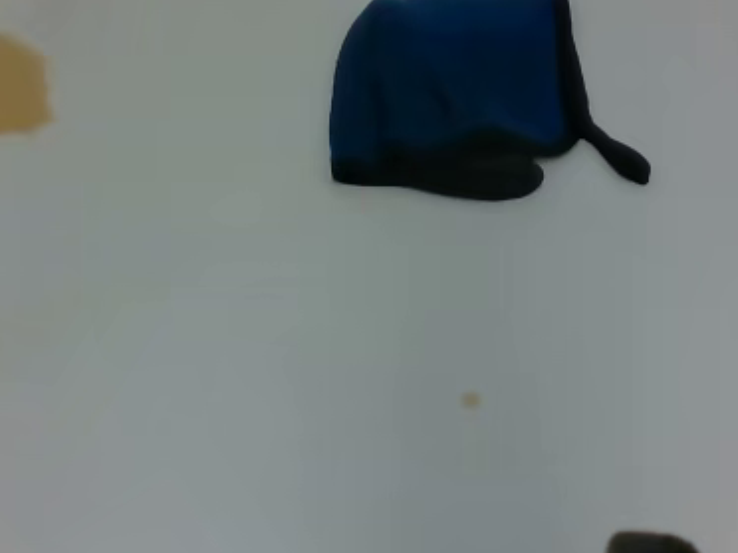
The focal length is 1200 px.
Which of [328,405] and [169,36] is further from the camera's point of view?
[169,36]

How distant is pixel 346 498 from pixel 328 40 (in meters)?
0.252

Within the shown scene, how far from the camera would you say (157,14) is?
0.633 metres

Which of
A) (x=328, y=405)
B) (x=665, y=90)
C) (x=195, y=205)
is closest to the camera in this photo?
(x=328, y=405)

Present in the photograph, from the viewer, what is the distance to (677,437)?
20.24 inches

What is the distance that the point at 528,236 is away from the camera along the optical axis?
1.856 ft

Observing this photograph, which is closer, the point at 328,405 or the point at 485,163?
the point at 328,405

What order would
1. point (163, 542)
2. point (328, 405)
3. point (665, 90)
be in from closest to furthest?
point (163, 542), point (328, 405), point (665, 90)

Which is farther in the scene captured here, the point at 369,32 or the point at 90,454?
the point at 369,32

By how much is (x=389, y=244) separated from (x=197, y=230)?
0.090 m

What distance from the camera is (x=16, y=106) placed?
0.598 m

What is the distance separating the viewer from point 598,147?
0.594 meters

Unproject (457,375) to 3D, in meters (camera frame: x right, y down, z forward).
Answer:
(0.038, 0.043, 0.526)

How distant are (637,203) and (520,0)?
130mm

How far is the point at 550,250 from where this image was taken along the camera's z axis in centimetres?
56.2

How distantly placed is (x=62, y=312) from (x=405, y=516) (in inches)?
7.05

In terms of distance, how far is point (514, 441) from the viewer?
51.0cm

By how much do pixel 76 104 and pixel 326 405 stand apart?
0.687 ft

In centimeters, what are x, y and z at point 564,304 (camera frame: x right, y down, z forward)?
(8.7, 1.2, 54.7)

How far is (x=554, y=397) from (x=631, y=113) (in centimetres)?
16.5

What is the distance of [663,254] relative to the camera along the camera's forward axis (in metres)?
0.563

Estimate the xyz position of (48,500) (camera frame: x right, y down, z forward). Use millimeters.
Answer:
(-131, 92, 488)

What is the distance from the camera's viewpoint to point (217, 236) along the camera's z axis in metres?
0.560
